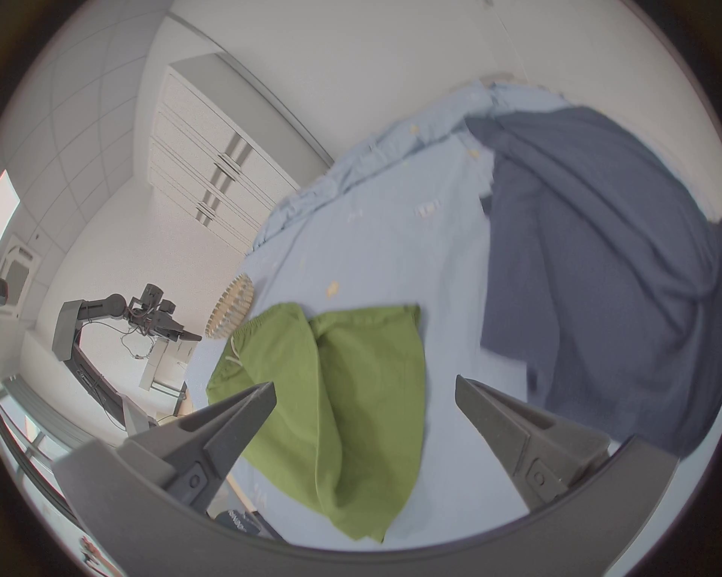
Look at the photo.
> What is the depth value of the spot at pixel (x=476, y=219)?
25.7 centimeters, roughly.
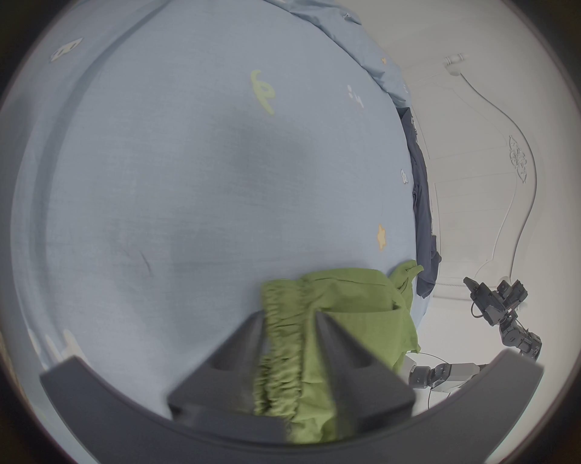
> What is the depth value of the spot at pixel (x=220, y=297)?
8.1 centimeters, roughly.
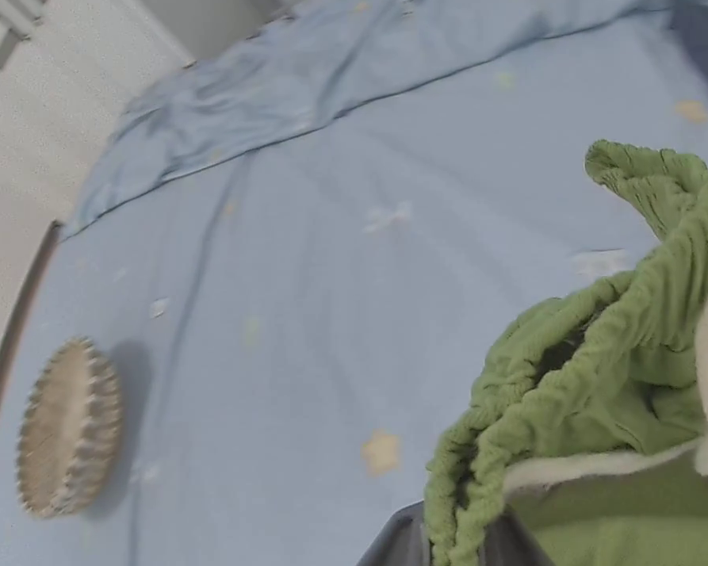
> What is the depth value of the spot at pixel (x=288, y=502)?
35.0 centimeters, roughly.
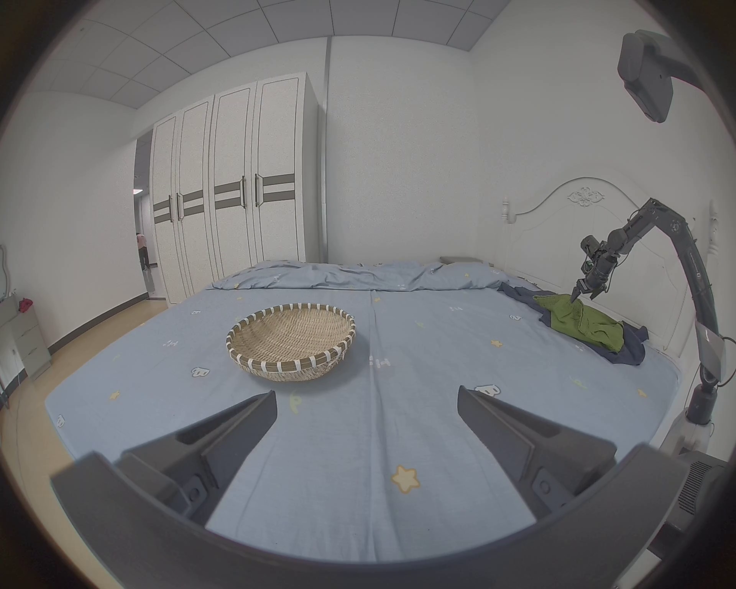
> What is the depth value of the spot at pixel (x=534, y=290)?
90.6 centimeters, roughly.
